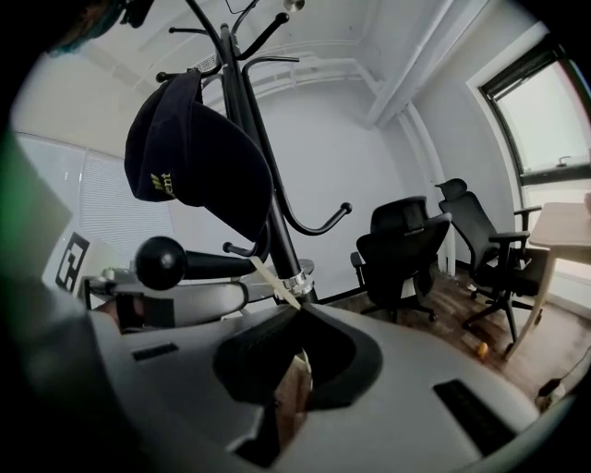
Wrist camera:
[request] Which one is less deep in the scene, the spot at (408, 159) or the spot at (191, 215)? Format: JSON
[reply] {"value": "spot at (408, 159)"}
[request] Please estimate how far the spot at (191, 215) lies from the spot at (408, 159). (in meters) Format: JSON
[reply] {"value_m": 2.89}
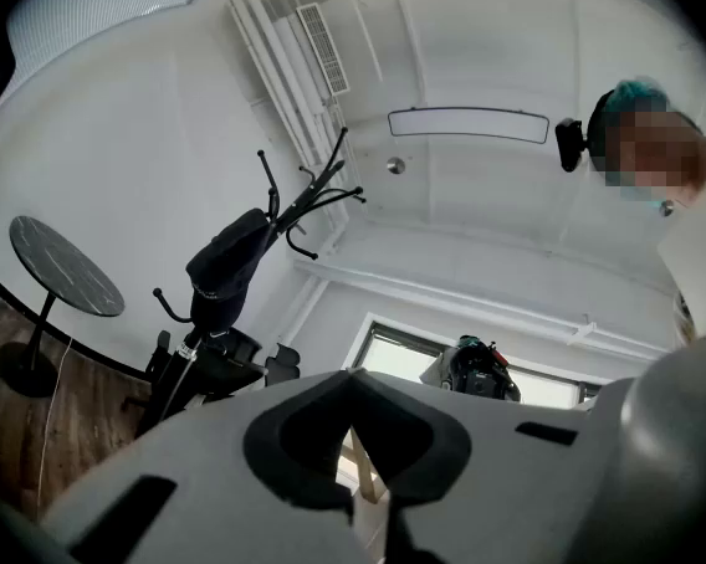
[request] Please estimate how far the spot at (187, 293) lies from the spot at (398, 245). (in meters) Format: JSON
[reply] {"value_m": 2.38}
